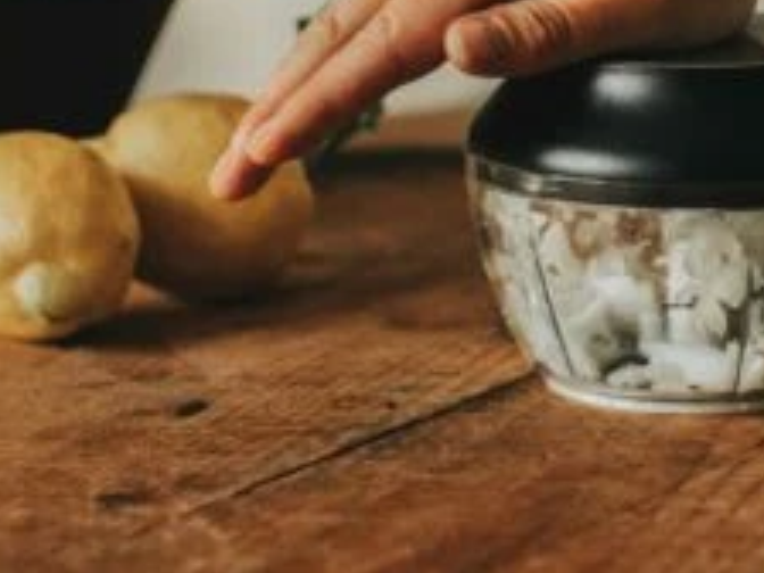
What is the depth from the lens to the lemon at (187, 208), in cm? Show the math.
Edge pixels: (112, 168), (305, 169)
True size across the view: about 5.5 cm
Size in the image = sqrt((305 - 112)^2 + (169 - 168)^2) = 193 px
Focal length: about 4240 px
Distance from the camera = focal length * true size / size in the image = 4240 * 5.5 / 193 = 120.8 cm
